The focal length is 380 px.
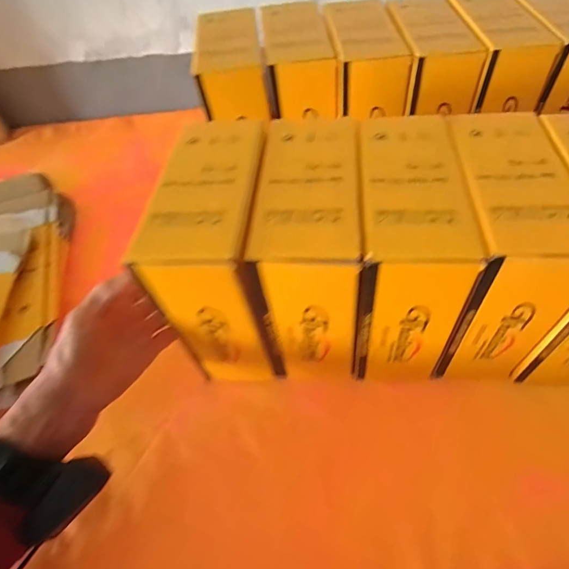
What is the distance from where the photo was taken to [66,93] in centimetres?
84.0

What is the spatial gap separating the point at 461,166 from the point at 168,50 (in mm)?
666

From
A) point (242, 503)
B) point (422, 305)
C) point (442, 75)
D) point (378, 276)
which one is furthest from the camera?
point (442, 75)

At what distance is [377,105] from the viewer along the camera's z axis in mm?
477

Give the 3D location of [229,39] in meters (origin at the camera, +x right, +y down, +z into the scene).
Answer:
(-0.064, -0.301, 0.505)

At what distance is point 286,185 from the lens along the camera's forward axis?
1.027ft

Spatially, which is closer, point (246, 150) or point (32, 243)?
point (246, 150)

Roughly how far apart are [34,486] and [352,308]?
27.4 cm

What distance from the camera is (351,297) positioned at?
27.8 centimetres

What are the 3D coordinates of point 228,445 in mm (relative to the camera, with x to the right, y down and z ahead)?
(-53, 157, 363)

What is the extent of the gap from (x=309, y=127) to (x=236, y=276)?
0.572 ft

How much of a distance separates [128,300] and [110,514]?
0.631ft

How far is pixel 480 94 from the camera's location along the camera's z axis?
18.21 inches

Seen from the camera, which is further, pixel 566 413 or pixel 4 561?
pixel 566 413

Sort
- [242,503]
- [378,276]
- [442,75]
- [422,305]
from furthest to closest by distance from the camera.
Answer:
[442,75] → [242,503] → [422,305] → [378,276]

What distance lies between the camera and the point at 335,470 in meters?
0.344

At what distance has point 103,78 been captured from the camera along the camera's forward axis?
0.838 meters

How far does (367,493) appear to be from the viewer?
0.325 metres

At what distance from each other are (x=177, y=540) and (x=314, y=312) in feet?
0.768

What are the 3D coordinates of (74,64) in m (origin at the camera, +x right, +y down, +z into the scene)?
(-0.389, -0.409, 0.786)

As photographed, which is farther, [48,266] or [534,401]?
[48,266]

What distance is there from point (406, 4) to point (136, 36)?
0.480 m

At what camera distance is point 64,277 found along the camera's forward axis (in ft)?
1.756
